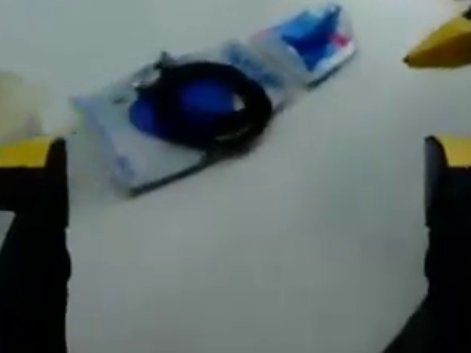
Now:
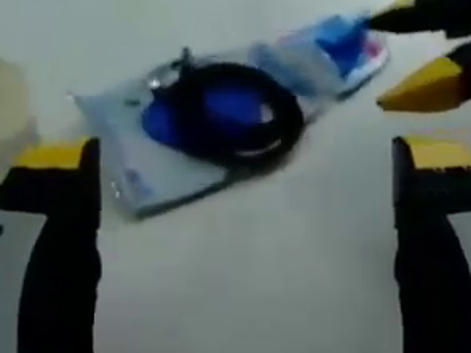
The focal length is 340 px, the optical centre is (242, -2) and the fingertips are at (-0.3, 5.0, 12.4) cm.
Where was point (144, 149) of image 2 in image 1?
[131, 138]
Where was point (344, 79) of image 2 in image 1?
[310, 70]
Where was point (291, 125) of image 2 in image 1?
[260, 113]
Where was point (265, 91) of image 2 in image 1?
[236, 84]
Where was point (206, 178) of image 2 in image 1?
[186, 160]
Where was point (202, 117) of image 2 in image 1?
[180, 109]
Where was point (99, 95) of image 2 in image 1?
[90, 95]
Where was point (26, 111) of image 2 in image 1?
[30, 112]
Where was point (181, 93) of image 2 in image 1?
[161, 90]
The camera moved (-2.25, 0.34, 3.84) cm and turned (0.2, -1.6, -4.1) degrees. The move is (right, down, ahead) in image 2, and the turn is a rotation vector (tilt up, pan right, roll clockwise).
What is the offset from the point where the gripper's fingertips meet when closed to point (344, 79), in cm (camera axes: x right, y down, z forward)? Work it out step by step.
Same point in image 1: (310, 70)
Lens distortion: too large to triangulate
Depth by eye ≈ 34.3 cm
Right of the camera ≈ 10.8 cm
Down from the camera ≈ 8.6 cm
From the fingertips = (right, down, depth) - fingertips = (10.8, 8.6, 34.3) - (-0.3, 5.0, 12.4) = (11.1, 3.6, 21.9) cm
Between the fingers? no
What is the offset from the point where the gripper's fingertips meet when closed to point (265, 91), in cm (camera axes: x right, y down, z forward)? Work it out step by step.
Same point in image 1: (236, 84)
Lens distortion: small
Without the rotation = (236, 84) rotated by (-0.2, 1.6, 4.1) degrees = (239, 85)
Parallax in x = 239 - 265 = -26 px
Pixels from centre = 239 - 242 = -3 px
Depth = (focal length * move right - pixels from centre * move ahead) / parallax = (340 * (-2.25) - (-3) * 3.84) / (-26) = (-765 - (-11.52)) / (-26) = -753.48 / (-26) = 29.0 cm
Right of the camera ≈ 2.0 cm
Down from the camera ≈ 8.2 cm
From the fingertips = (right, down, depth) - fingertips = (2.0, 8.2, 29.0) - (-0.3, 5.0, 12.4) = (2.3, 3.2, 16.6) cm
Between the fingers? no
